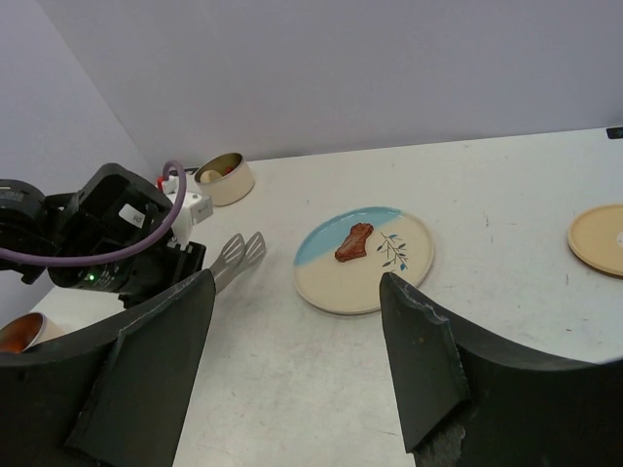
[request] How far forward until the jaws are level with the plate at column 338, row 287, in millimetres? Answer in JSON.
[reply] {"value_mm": 201}
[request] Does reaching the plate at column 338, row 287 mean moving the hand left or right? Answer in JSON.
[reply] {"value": "right"}
